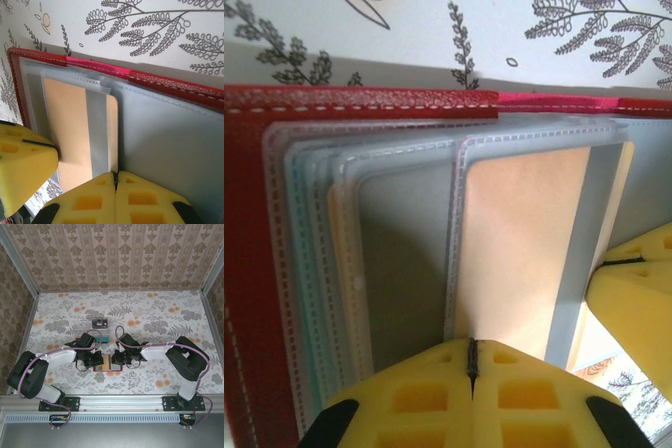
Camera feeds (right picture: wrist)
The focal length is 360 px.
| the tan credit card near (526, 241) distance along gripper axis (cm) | 0.9 |
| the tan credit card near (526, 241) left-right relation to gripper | right |
